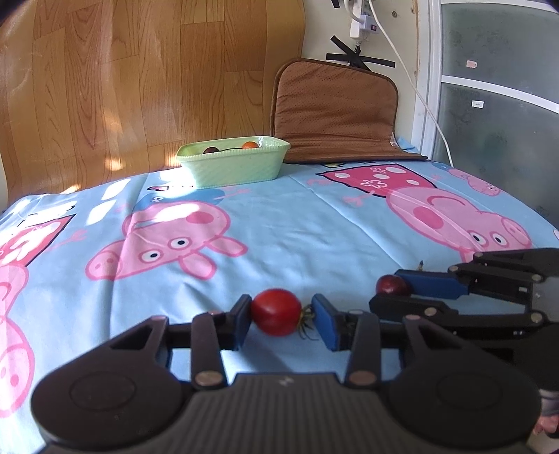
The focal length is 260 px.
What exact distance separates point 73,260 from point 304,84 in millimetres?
561

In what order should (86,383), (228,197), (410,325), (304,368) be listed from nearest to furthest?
1. (86,383)
2. (410,325)
3. (304,368)
4. (228,197)

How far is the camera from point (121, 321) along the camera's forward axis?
15.2cm

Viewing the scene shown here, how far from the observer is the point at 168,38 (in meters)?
0.365

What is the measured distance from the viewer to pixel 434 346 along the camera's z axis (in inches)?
3.01

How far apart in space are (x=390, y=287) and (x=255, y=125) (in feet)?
1.689

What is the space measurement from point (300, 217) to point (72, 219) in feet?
1.092

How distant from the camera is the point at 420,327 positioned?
8.6 centimetres

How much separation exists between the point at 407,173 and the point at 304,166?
0.647ft

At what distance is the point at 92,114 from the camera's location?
39.1 cm

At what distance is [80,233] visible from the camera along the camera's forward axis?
25.4 cm

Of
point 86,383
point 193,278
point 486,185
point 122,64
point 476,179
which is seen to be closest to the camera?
point 86,383

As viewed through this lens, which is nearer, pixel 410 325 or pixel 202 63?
pixel 410 325

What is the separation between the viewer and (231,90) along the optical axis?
48.9cm

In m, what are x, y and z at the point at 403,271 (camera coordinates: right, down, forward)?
(0.085, 0.023, 0.174)

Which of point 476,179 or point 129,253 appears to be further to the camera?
point 476,179

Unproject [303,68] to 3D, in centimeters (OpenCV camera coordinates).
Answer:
(4.0, -38.9, 49.9)

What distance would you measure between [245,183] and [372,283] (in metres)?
0.257

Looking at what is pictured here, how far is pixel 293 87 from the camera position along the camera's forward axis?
518 mm

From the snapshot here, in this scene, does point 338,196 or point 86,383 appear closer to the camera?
point 86,383

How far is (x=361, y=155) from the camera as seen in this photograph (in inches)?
19.57

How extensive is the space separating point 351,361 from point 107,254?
24.7cm

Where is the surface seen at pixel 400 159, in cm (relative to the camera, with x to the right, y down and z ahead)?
(26.5, -18.4, 53.8)
